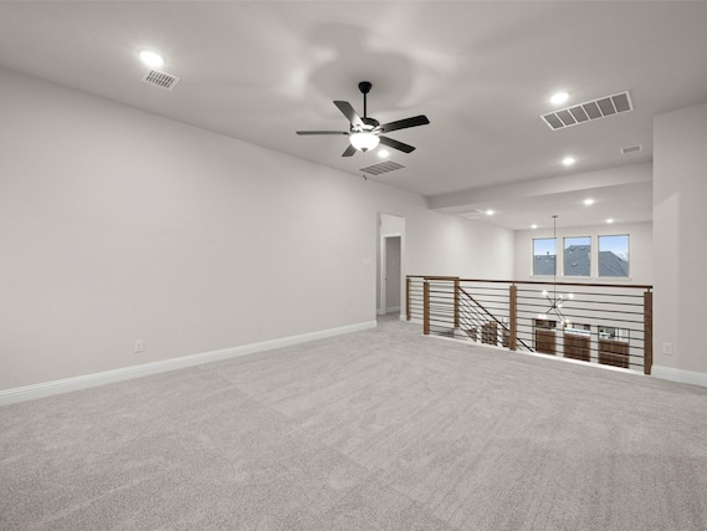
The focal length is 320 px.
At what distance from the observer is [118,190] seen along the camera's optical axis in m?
3.53

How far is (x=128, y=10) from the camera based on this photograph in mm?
2253

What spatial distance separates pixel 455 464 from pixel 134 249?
12.4 feet

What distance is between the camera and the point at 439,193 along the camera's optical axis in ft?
24.4

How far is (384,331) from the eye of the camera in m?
5.93

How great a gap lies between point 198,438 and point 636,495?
2738mm

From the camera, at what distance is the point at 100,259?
342 cm

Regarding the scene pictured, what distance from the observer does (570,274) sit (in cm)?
1061

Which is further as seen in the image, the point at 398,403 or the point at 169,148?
the point at 169,148

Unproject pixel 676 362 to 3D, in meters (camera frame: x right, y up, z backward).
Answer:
(3.49, -1.04, -3.26)

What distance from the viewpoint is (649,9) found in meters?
2.05

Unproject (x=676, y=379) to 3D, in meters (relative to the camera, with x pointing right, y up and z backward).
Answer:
(3.47, -1.23, -3.24)

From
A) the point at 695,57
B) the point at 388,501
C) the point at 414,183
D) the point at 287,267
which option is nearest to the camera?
the point at 388,501

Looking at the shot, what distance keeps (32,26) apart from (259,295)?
10.8 ft

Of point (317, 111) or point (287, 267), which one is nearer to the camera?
point (317, 111)

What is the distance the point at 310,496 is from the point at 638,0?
366cm

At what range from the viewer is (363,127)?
2895 millimetres

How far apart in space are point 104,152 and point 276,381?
3.02 meters

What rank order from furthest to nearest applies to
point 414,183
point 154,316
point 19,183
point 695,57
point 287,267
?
point 414,183, point 287,267, point 154,316, point 19,183, point 695,57

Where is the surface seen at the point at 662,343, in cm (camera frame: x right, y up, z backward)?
(341, -86, -333)

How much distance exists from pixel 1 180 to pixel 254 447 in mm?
3219

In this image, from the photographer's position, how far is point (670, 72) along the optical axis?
8.87 ft

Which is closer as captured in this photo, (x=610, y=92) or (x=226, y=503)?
(x=226, y=503)
